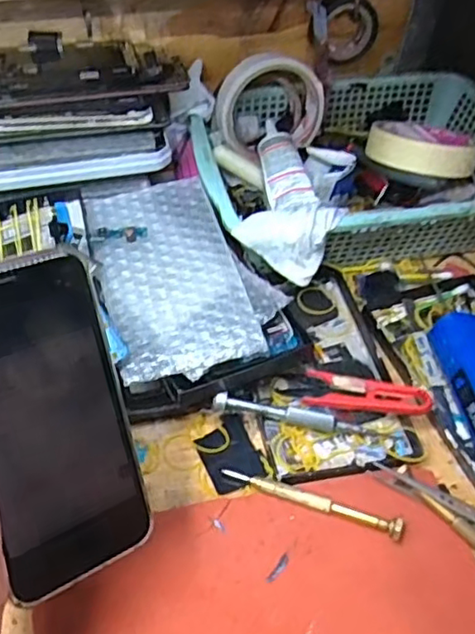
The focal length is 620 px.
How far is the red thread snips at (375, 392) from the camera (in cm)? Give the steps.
Edges: (307, 376), (432, 396)
Actual size: about 8.6 cm
Apparent size = sqrt((432 - 307)^2 + (396 - 376)^2) = 127 px
Distance from the camera = focal length * actual size / apparent size = 620 * 8.6 / 127 = 42.0 cm
